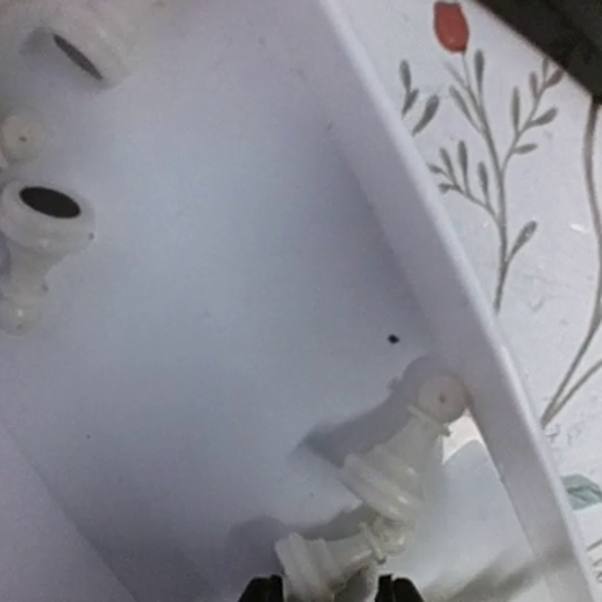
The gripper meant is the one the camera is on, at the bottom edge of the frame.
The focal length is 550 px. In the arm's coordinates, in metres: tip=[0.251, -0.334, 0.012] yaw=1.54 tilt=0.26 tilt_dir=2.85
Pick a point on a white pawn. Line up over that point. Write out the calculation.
White pawn: pixel (387, 474)
Going straight down, the gripper lands at: (331, 600)
Error right in the image ≈ 0.010 m
Error up in the image ≈ 0.025 m
Image right, in the arm's axes = (cos(yaw), sin(yaw)) = (cos(1.54), sin(1.54)) = (0.031, 1.000)
Image up, in the arm's axes = (-sin(yaw), cos(yaw)) = (-1.000, 0.031)
Move = error right × image right + error up × image up = 0.010 × (0.031, 1.000) + 0.025 × (-1.000, 0.031) = (-0.025, 0.011) m
Target = tip + move = (0.251, -0.334) + (-0.025, 0.011) = (0.226, -0.323) m
Distance to move = √((-0.025)² + 0.011²) = 0.027 m
Already lined up (within 0.02 m)? 0.027 ≥ 0.02, so no
